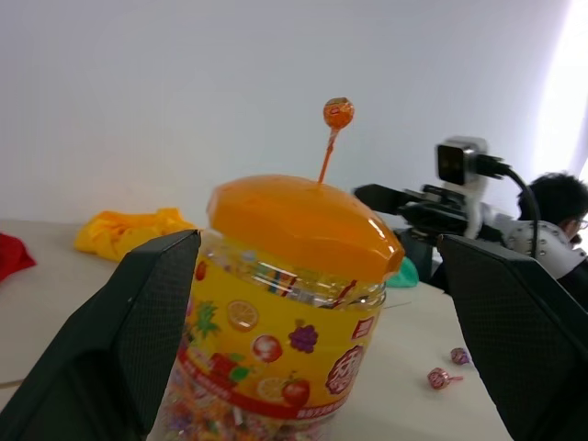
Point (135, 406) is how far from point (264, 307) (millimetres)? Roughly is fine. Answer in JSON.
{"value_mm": 135}
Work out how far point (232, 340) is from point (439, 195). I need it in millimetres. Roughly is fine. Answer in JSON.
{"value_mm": 250}
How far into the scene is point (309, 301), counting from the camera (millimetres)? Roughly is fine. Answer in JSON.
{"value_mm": 194}
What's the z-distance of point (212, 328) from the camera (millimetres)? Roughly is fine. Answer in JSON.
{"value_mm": 210}
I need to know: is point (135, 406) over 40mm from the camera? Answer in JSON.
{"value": true}
